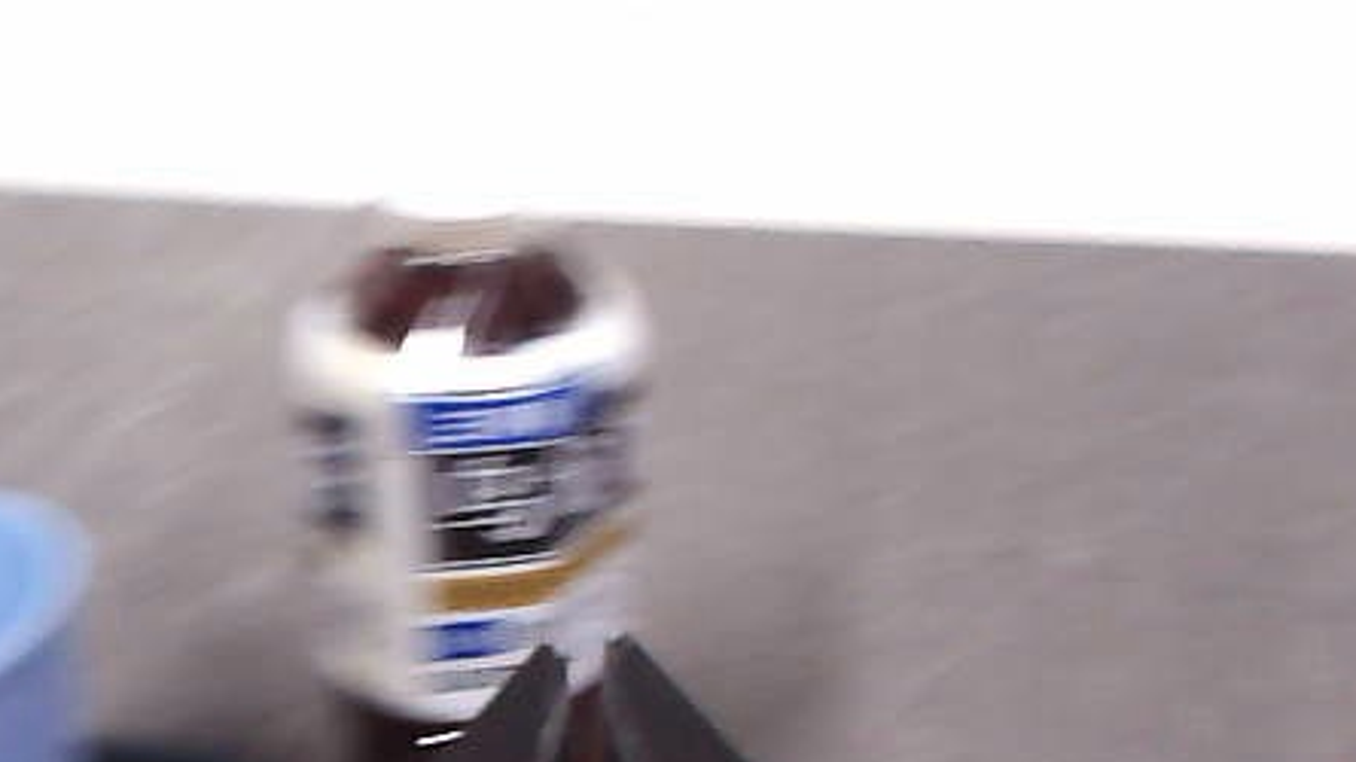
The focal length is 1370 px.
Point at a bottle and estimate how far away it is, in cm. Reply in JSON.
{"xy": [470, 370], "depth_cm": 22.8}
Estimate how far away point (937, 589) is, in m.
0.45
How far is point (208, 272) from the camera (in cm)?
67.6
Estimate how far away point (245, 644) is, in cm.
43.0
